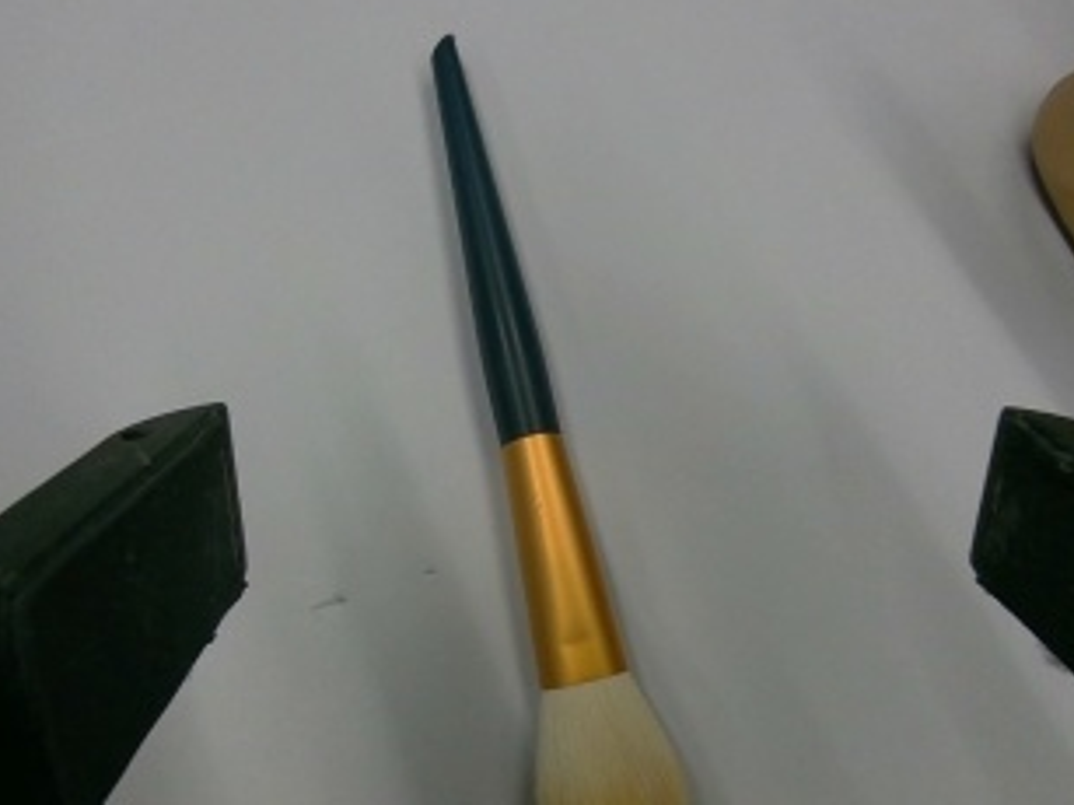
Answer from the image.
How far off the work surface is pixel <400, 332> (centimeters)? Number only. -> 0.0
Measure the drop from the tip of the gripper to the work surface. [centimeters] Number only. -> 4.6
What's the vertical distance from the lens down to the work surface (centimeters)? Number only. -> 15.2
